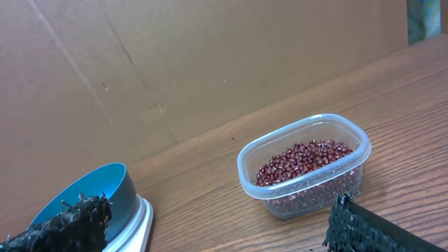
> Tell me how far the end effector's fingertips are from the blue bowl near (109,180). Give it in centimeters.
40.7
